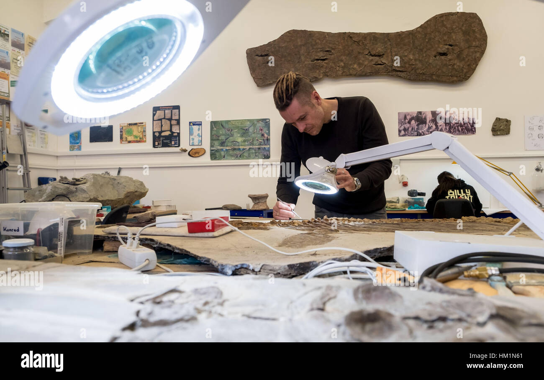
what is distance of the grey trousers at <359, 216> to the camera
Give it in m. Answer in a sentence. The grey trousers at <359, 216> appears at a camera distance of 1.867 m.
